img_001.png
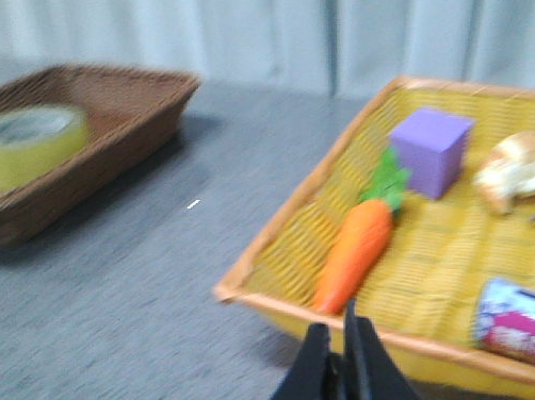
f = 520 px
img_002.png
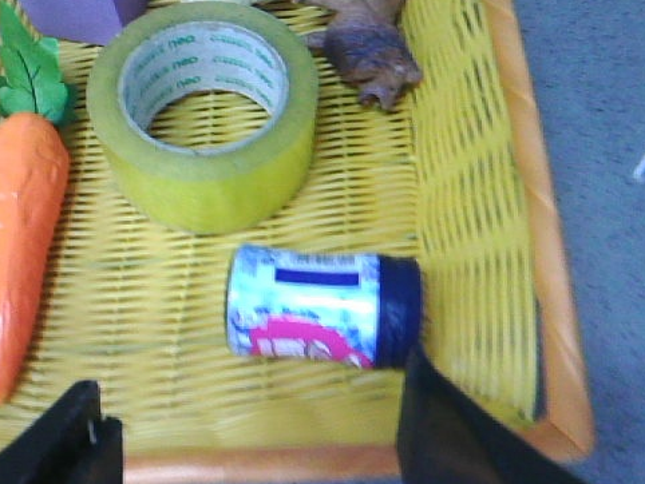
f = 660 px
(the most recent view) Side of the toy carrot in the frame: left.
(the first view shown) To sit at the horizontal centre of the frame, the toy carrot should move left.
